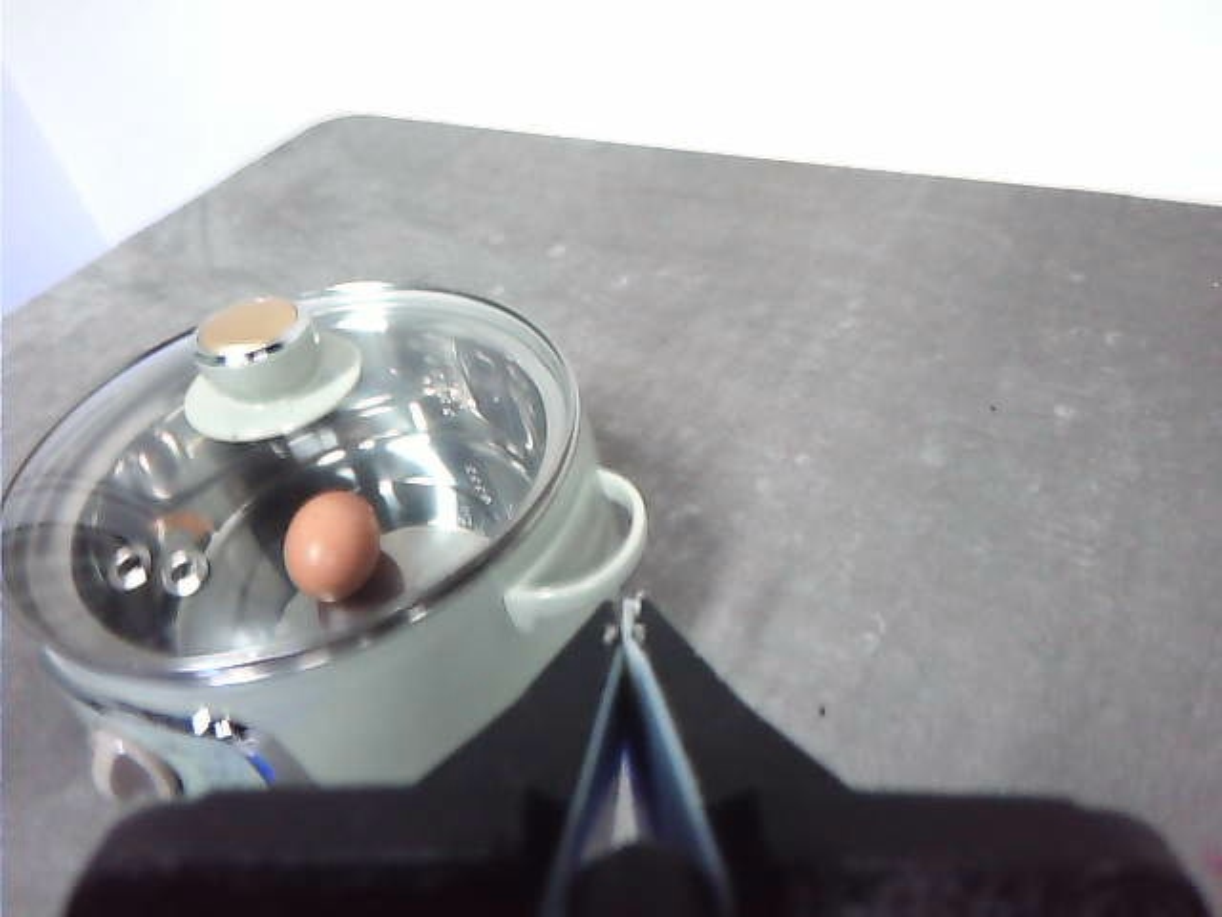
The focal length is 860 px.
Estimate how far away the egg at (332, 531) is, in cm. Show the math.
Physical span ~ 5.1 cm
Edge pixels: (332, 491), (332, 600)
Apparent span = 600 - 491 = 109 px
Distance from the camera = focal length * physical span / apparent span = 860 * 5.1 / 109 = 40.2 cm
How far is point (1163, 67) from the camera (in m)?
0.621
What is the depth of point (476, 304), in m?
0.429
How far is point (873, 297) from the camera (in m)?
0.625
